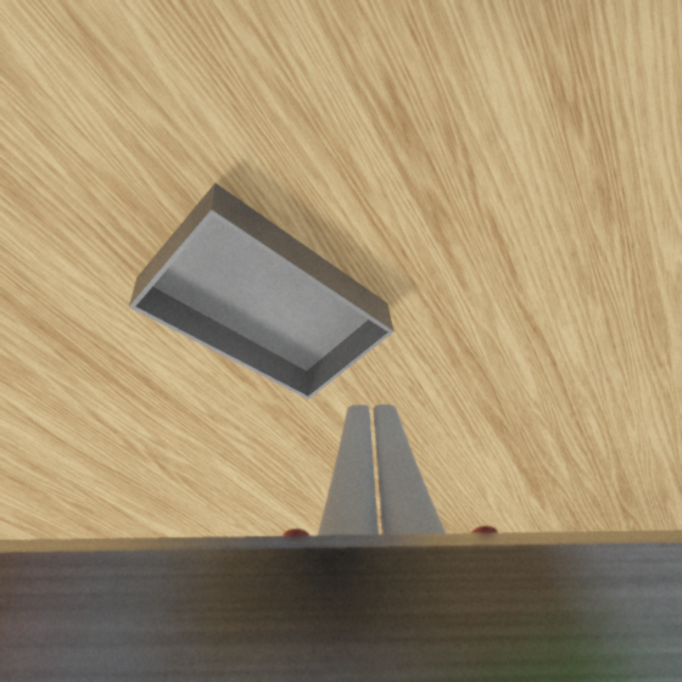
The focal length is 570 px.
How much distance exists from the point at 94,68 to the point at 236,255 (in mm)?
94

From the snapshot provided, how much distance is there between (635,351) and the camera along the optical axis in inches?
13.62

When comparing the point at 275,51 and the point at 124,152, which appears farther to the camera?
the point at 124,152

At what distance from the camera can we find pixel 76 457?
1.211 feet

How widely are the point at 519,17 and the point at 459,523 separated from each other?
15.13 inches

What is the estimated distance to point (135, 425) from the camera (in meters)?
0.352

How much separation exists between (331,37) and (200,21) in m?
0.047

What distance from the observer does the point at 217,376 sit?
1.078ft

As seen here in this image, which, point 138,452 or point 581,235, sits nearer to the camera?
point 581,235

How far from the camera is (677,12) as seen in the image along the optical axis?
0.701ft

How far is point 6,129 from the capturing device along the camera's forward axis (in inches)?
8.72

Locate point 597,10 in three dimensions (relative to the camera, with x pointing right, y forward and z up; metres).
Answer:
(0.095, 0.211, 0.122)

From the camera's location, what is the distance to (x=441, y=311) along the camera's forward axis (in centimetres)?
30.9

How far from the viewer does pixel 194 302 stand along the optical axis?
0.285 metres

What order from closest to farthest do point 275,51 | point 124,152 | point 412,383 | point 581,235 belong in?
point 275,51, point 124,152, point 581,235, point 412,383

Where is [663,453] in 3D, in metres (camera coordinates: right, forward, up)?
(0.244, 0.431, -0.085)

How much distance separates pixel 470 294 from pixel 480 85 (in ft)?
0.356
